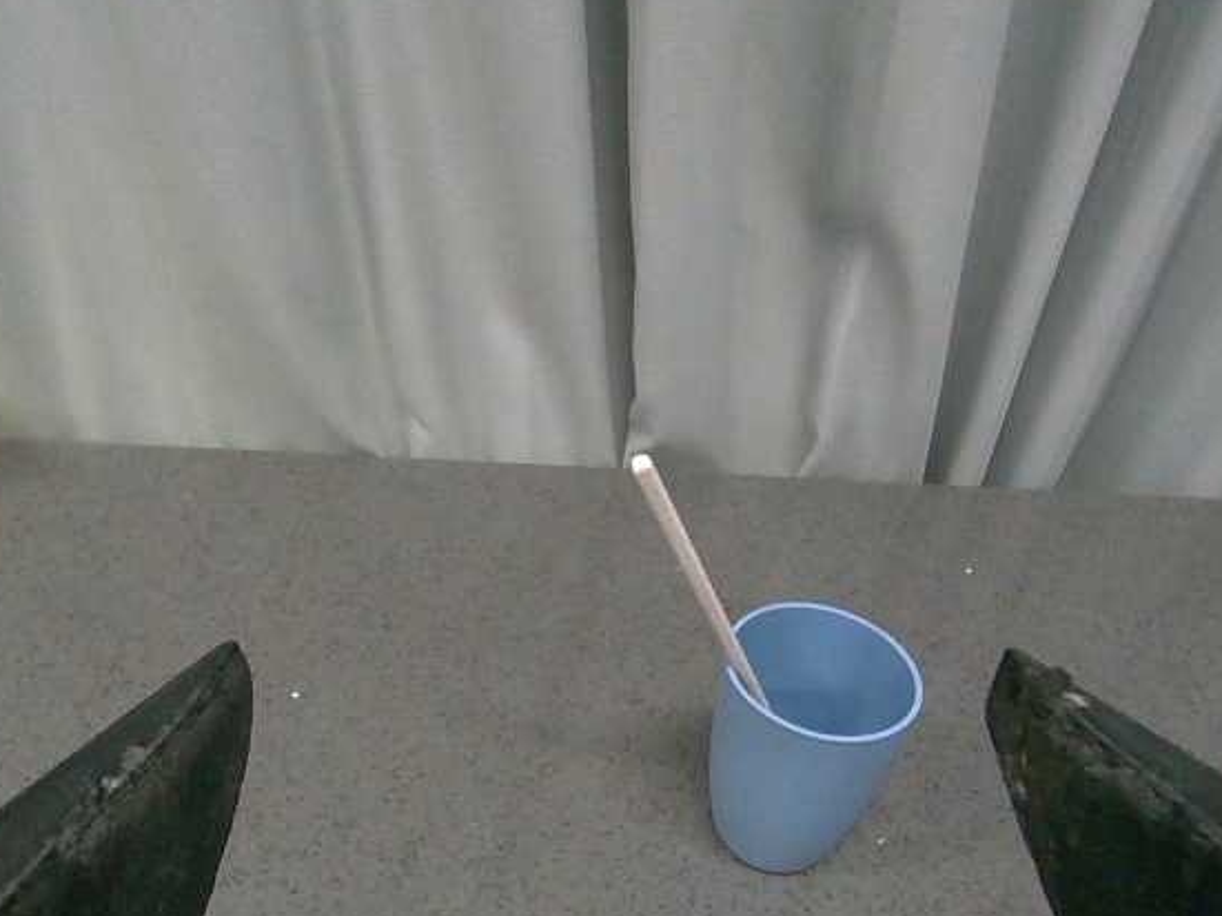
the blue cup_width: 2.8 inches
the blue cup depth value: 12.8 inches
length (the blue cup): 4.7 inches
